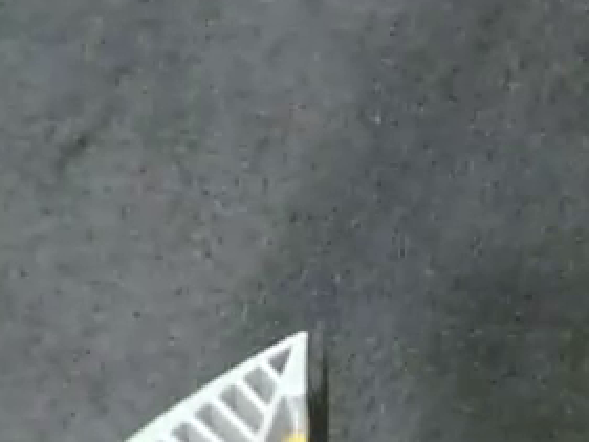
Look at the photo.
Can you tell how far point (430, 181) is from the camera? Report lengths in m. 0.154 m
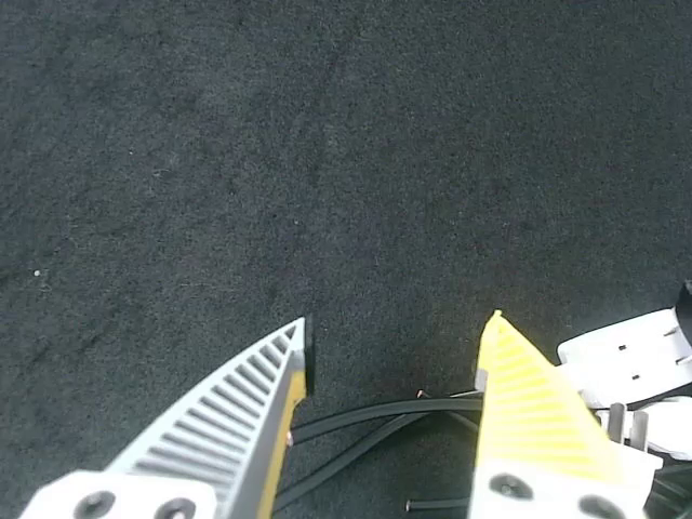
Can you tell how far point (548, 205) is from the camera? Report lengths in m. 0.234 m
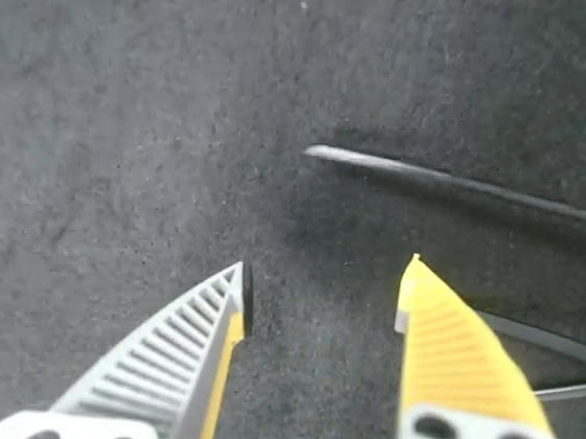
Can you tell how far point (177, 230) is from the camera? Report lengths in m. 0.135 m
